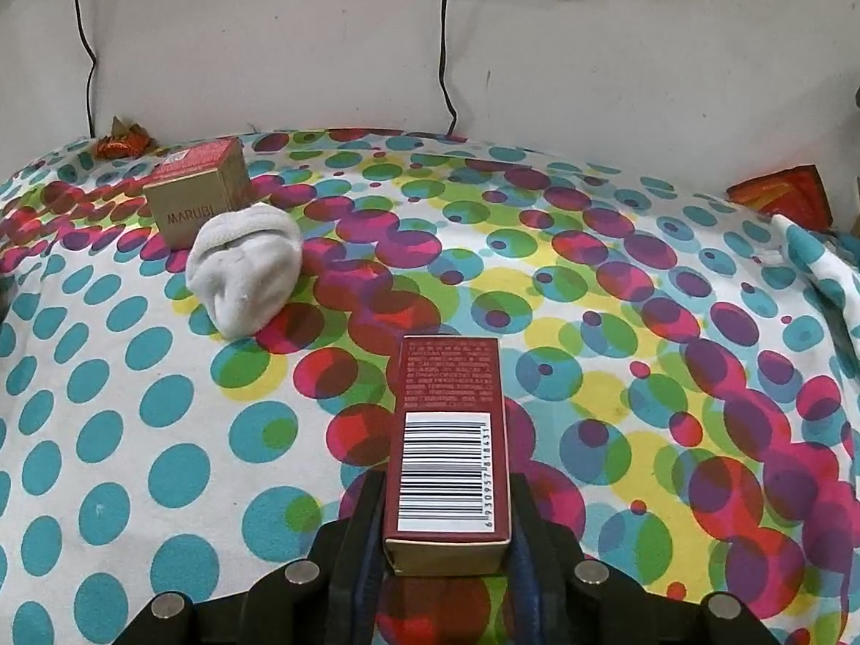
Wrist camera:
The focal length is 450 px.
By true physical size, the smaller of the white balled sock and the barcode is the barcode.
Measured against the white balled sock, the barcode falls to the right in the image.
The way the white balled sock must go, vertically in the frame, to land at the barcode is down.
